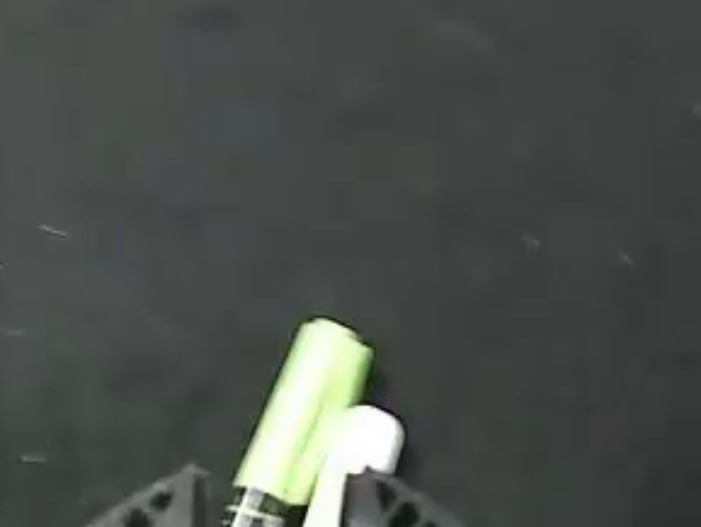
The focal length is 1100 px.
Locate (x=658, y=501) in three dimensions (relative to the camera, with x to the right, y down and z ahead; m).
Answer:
(0.058, 0.045, 0.208)

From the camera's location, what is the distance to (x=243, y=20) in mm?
305

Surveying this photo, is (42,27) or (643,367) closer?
(643,367)

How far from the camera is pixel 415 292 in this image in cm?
24.5

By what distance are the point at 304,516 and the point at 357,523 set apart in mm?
105

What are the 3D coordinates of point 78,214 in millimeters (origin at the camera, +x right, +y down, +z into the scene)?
(-70, -13, 283)

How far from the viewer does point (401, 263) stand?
25.0 cm

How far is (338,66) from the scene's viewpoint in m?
0.287

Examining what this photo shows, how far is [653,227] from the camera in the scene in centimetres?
23.9

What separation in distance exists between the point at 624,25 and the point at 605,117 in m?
0.027

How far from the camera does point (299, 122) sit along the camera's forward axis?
0.919 ft

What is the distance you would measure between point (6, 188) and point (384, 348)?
120 mm

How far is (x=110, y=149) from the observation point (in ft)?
0.958

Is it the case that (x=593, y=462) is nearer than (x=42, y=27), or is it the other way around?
(x=593, y=462)

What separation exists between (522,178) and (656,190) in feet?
0.096

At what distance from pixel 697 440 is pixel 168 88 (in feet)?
0.541

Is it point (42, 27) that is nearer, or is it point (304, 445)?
point (304, 445)

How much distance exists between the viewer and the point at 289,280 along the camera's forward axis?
0.256m

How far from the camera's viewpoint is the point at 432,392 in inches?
9.11

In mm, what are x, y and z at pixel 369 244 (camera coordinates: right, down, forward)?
(4, -4, 255)

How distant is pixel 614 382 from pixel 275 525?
74 mm
